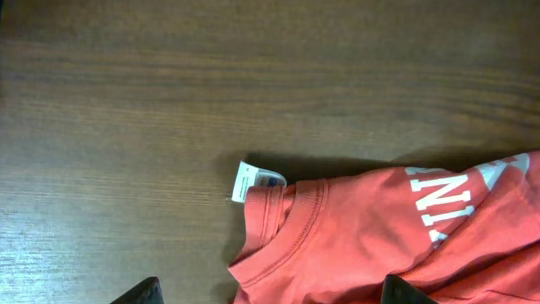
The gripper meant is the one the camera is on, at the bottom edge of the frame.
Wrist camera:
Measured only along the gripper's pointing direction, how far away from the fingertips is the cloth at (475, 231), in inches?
approx. 5.2 in
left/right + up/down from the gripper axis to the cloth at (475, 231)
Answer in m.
right: 0.152 m / down: 0.071 m
